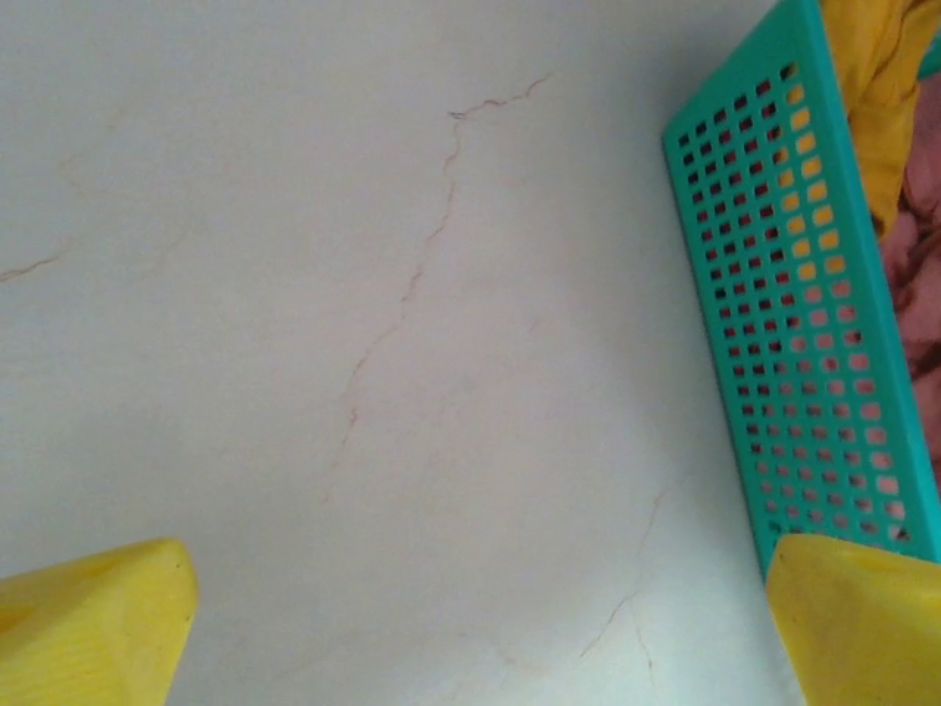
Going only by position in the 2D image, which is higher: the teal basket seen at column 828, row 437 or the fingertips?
the teal basket seen at column 828, row 437
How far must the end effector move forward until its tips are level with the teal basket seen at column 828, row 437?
0.146 m
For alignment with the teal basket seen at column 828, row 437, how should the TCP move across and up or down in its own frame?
0.157 m to the right, 0.073 m down
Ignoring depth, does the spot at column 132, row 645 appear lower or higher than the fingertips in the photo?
lower
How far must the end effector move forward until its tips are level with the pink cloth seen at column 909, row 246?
0.272 m
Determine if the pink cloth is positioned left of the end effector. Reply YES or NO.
NO
